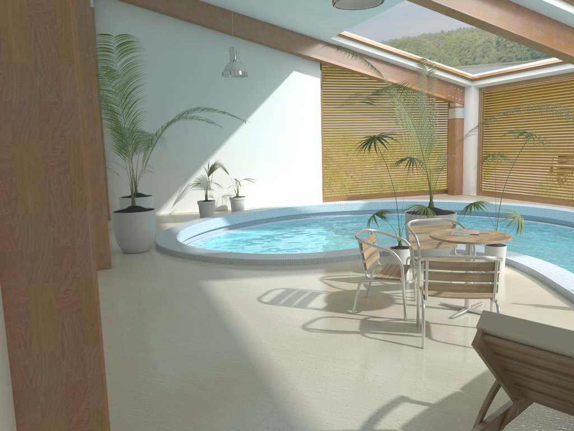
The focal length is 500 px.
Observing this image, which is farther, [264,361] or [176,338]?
[176,338]

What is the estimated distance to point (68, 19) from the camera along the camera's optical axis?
1680 millimetres

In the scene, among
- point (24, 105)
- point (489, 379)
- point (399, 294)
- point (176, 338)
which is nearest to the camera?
point (24, 105)

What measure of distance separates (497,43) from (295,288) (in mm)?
16291

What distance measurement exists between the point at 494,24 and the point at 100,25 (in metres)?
8.16

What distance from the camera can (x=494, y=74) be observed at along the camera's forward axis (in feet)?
42.0

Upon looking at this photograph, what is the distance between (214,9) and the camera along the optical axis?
11.5 m

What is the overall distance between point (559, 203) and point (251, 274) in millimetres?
8772

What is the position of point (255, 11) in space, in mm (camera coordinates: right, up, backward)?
(-710, 4650, -11344)

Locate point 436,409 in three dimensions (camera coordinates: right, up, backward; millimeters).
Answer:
(882, -1147, -2936)

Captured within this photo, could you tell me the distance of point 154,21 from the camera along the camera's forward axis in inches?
449

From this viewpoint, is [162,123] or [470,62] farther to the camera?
[470,62]

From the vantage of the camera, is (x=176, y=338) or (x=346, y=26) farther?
(x=346, y=26)

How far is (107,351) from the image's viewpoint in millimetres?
3937

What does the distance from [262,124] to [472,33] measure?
10422 millimetres

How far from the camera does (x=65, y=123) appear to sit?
171 cm

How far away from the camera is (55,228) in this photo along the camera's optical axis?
1745mm

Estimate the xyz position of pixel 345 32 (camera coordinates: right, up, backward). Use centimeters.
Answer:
(142, 447, -1218)

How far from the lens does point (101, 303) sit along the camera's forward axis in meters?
5.17

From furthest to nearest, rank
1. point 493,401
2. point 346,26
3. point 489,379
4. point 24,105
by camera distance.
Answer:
point 346,26 → point 489,379 → point 493,401 → point 24,105

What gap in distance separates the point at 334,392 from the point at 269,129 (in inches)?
396

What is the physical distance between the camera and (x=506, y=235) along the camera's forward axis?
4438 millimetres

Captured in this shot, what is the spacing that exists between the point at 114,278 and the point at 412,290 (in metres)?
3.60
